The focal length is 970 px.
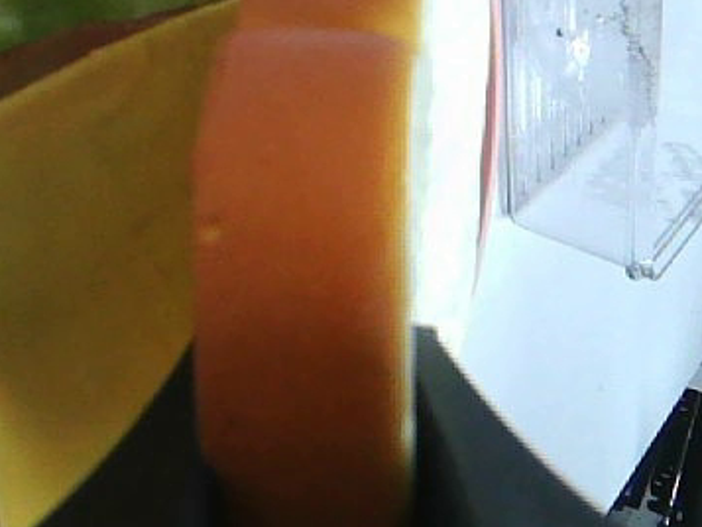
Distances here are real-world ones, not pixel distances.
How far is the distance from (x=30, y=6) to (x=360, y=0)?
62 mm

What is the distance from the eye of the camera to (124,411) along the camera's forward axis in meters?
0.14

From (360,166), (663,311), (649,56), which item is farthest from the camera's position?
(663,311)

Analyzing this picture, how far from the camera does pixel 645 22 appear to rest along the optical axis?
0.27 m

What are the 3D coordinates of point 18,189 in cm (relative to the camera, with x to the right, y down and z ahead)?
(-4.3, -0.9, 12.3)

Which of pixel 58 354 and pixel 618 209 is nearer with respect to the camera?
pixel 58 354

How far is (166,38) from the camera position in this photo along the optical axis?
137 mm

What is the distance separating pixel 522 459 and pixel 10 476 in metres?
0.08

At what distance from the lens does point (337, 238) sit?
0.249 feet

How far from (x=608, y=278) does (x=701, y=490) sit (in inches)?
83.08

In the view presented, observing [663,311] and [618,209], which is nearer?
[618,209]

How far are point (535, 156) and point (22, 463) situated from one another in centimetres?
21.7

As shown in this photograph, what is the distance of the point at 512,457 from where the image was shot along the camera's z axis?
0.295ft

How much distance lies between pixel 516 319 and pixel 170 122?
9.71 inches

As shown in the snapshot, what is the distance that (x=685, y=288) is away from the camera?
21.38 inches

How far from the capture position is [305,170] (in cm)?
7.6

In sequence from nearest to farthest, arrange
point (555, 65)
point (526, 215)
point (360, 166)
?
point (360, 166) → point (555, 65) → point (526, 215)

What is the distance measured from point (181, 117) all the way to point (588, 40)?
0.17 meters

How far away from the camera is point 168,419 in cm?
9.5

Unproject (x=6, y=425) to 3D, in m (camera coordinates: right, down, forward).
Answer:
(-0.046, 0.021, 0.132)

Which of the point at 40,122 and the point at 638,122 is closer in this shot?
the point at 40,122

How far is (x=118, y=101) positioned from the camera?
132 mm

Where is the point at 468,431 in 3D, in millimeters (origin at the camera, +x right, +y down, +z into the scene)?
(11, 15, 94)
